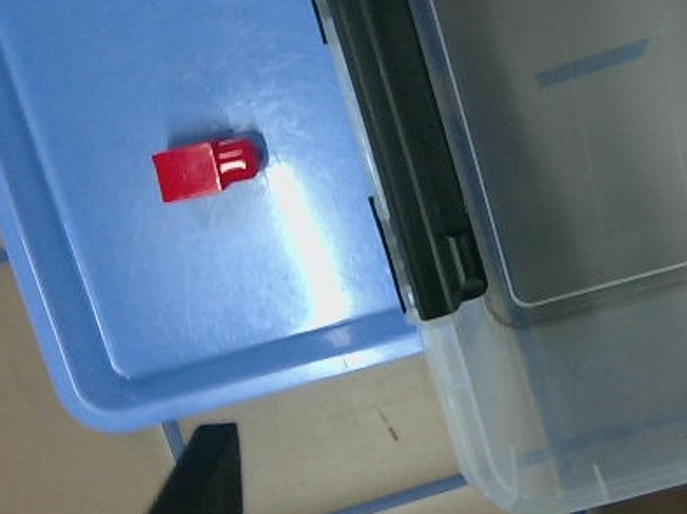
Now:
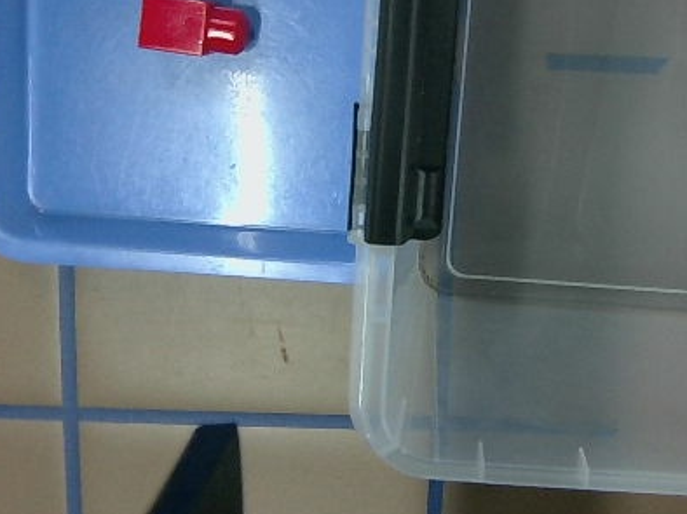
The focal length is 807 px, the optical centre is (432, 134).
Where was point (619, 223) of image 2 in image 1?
[658, 206]
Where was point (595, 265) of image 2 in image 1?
[650, 252]
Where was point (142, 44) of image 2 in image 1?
[166, 199]
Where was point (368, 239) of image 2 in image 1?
[424, 316]
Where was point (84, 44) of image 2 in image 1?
[116, 216]
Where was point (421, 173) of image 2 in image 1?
[450, 239]
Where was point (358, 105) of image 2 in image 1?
[372, 198]
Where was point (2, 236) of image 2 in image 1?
[102, 414]
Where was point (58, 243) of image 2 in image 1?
[154, 402]
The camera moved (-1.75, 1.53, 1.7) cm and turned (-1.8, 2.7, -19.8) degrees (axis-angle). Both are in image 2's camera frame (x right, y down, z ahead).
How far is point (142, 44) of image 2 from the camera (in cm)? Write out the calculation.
In image 1: (166, 199)
Lens distortion: small
Without the rotation = (166, 199) rotated by (1.8, -2.7, 19.8) degrees = (122, 73)
Parallax in y = 73 - 44 = 29 px
Pixels from centre = 73 - 134 = -61 px
Depth = (focal length × move down - pixels from centre × move ahead) / parallax = (807 × 1.53 - (-61) × 1.7) / 29 = (1234.71 - (-103.7)) / 29 = 1338.41 / 29 = 46.2 cm
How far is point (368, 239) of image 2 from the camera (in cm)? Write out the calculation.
In image 1: (424, 316)
Lens distortion: small
Without the rotation = (424, 316) rotated by (1.8, -2.7, 19.8) degrees = (330, 271)
Parallax in x = 330 - 368 = -38 px
Pixels from centre = 330 - 432 = -102 px
Depth = (focal length × move right - pixels from centre × move ahead) / parallax = (807 × (-1.75) - (-102) × 1.7) / (-38) = (-1412.25 - (-173.4)) / (-38) = -1238.85 / (-38) = 32.6 cm
